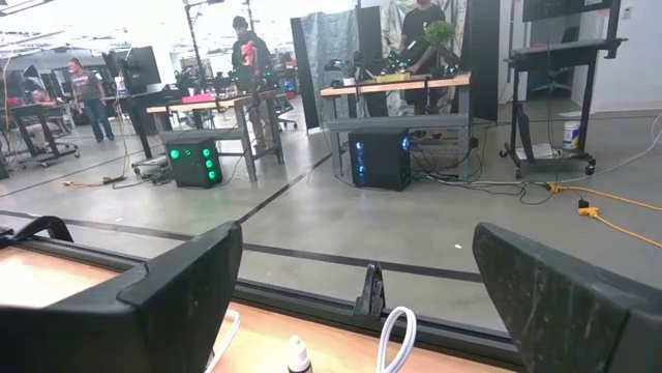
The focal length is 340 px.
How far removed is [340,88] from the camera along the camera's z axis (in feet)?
8.445

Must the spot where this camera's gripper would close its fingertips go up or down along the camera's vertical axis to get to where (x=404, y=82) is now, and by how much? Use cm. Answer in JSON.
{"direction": "up", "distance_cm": 78.2}

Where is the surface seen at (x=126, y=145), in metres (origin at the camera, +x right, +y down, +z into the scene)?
(-2.855, -0.582, 4.648)

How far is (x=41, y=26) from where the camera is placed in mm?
4086

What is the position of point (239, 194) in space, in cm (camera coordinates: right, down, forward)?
(-80.1, 5.8, 290.7)

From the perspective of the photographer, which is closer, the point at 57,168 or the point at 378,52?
the point at 378,52

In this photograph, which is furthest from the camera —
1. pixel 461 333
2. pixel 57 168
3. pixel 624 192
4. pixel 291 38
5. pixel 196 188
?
pixel 57 168

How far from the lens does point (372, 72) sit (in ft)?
8.911

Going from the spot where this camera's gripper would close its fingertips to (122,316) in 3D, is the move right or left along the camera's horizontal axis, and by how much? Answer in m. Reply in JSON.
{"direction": "left", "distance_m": 0.045}

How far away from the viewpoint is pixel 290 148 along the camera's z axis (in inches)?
165.00

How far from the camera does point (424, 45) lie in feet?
8.422

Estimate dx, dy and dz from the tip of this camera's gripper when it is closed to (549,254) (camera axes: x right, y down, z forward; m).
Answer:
(0.043, -0.002, -0.027)

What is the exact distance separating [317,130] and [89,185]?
9.188 ft

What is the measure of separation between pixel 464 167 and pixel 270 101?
1.941 meters

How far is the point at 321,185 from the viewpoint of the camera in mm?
2973

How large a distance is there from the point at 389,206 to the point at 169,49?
3.319 metres

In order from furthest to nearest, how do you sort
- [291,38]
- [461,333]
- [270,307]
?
[291,38]
[270,307]
[461,333]

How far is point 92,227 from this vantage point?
255.3 centimetres

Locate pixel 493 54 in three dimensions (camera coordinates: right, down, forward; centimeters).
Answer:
(184.6, -152.1, 383.4)

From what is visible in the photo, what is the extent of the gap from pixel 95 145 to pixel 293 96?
304.1cm

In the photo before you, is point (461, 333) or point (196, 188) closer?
point (461, 333)

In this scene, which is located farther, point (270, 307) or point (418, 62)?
point (418, 62)

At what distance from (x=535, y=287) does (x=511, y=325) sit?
0.052 feet

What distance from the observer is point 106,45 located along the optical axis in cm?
420.4

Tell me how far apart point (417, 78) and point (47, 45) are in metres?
4.645

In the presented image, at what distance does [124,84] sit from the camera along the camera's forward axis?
314.7 centimetres

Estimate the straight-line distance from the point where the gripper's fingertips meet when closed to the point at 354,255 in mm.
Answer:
1848
